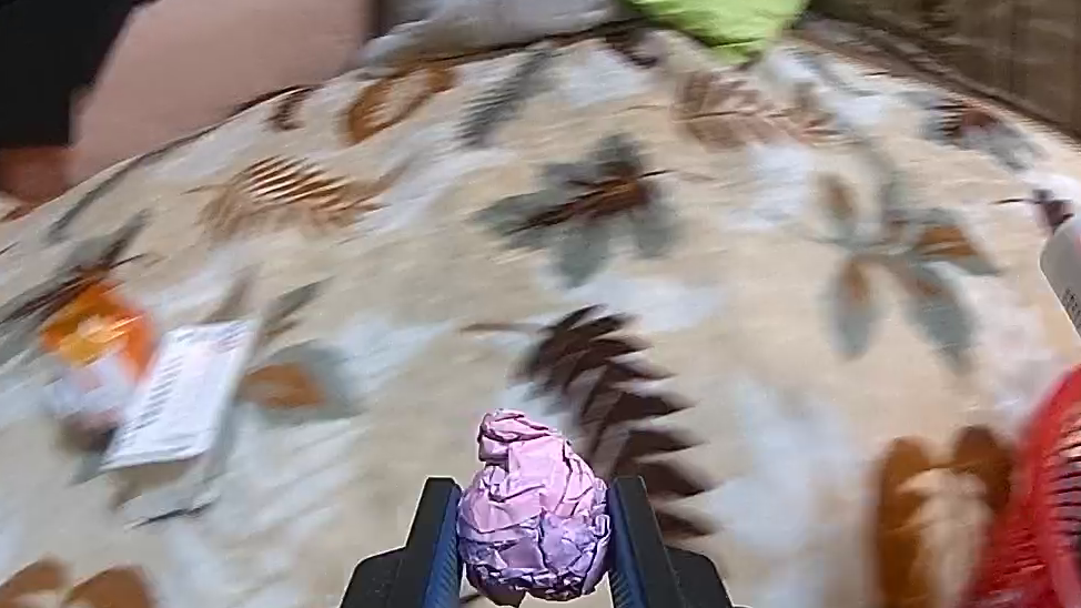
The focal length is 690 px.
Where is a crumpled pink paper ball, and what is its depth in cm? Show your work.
Location: (535, 527)
Edges: (458, 508), (608, 508)
Size in pixels = 608 - 458 = 150 px
Actual size ≈ 2.4 cm
Distance from the camera = focal length * actual size / size in pixels = 690 * 2.4 / 150 = 11.0 cm
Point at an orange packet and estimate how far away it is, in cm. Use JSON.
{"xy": [97, 338], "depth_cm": 26.6}
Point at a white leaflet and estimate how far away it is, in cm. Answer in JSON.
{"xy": [185, 399], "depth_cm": 27.3}
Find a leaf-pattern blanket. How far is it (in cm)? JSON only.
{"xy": [652, 205], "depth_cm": 40.1}
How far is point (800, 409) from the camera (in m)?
0.268
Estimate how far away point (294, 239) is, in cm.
39.5
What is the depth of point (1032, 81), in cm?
48.0
